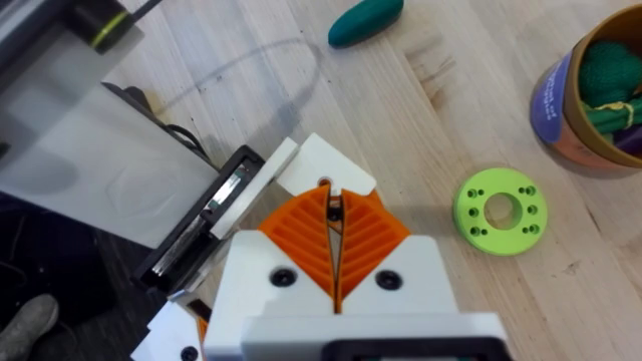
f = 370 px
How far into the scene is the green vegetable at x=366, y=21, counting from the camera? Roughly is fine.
approx. 36 centimetres
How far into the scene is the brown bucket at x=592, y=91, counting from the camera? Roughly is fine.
approx. 33 centimetres
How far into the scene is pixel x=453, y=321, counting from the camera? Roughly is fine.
approx. 10 centimetres
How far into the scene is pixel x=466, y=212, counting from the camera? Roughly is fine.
approx. 36 centimetres
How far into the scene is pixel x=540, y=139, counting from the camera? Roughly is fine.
approx. 37 centimetres
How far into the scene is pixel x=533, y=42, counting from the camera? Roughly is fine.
approx. 37 centimetres
